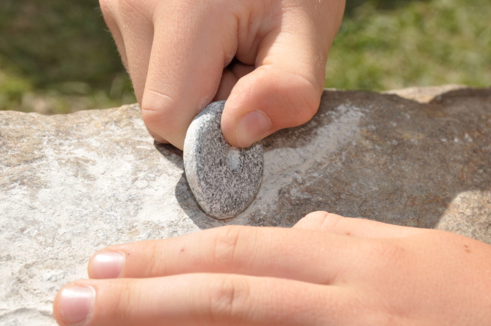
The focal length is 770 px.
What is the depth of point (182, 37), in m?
0.27
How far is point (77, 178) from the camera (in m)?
0.28
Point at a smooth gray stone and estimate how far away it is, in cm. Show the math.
Location: (220, 166)
Endpoints: (201, 111), (237, 215)
Size in pixels = sqrt((237 - 201)^2 + (215 - 111)^2) = 110 px
Real size ≈ 3.8 cm
Depth = focal length * real size / size in pixels = 770 * 3.8 / 110 = 26.6 cm
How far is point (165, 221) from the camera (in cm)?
27.0
